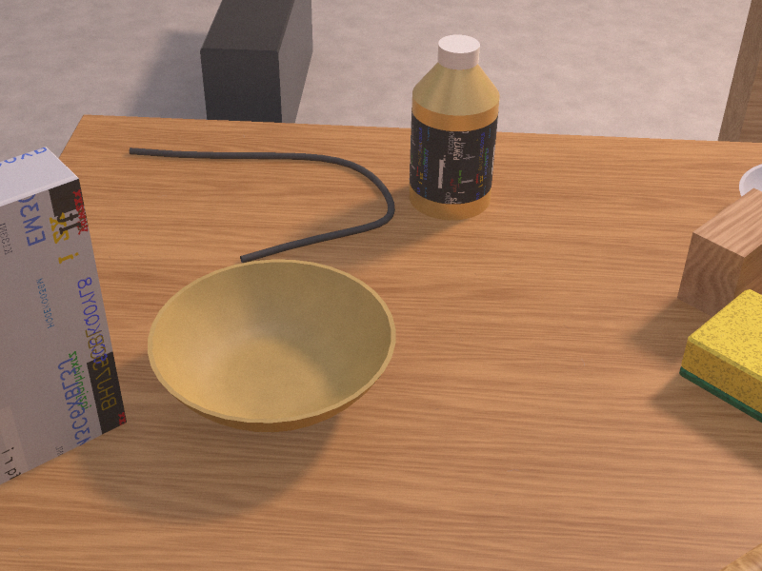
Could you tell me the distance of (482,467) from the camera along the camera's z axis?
2.042ft

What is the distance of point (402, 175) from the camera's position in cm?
87.0

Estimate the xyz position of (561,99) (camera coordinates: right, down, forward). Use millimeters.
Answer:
(419, -433, 2461)

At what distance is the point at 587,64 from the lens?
2603mm

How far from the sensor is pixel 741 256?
2.273ft

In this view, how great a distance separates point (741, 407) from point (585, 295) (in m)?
0.139

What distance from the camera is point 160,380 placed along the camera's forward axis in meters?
0.618

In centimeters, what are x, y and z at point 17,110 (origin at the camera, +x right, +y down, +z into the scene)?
(-81.9, -39.4, 239.0)

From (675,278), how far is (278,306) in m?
0.288

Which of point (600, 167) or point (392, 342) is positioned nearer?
point (392, 342)

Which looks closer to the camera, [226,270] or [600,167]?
[226,270]

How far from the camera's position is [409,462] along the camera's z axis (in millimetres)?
625

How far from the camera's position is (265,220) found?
818 millimetres

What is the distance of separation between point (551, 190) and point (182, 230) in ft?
0.968

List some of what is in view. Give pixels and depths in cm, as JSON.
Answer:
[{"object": "block", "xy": [725, 256], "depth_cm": 70.2}, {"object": "bottle", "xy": [453, 133], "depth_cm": 77.2}]

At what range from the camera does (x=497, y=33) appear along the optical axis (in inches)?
107.54

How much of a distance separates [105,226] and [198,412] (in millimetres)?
258

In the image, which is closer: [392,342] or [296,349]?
[392,342]
